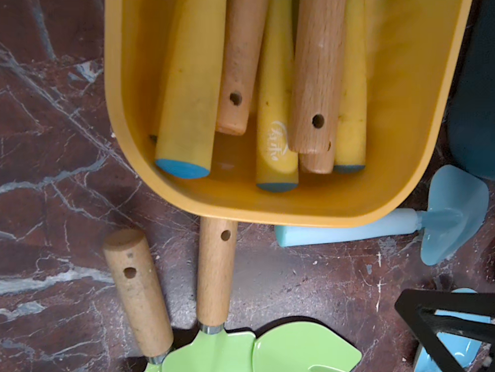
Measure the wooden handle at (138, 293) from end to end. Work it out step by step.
Actual size ≈ 8.2 cm
Opposite edges: (120, 230), (157, 356)
Size in pixels = √((157 − 120)² + (356 − 230)²) = 131 px
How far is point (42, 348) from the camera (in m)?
0.214
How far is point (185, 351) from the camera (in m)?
0.233
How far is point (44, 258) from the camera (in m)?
0.200
